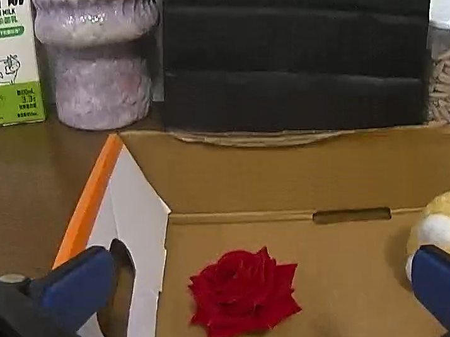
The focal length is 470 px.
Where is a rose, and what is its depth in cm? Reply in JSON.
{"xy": [243, 293], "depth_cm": 23.0}
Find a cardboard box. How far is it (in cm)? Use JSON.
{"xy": [330, 166], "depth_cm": 32.5}
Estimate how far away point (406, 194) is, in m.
0.342
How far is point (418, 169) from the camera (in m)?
0.333
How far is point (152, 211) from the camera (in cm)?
30.0
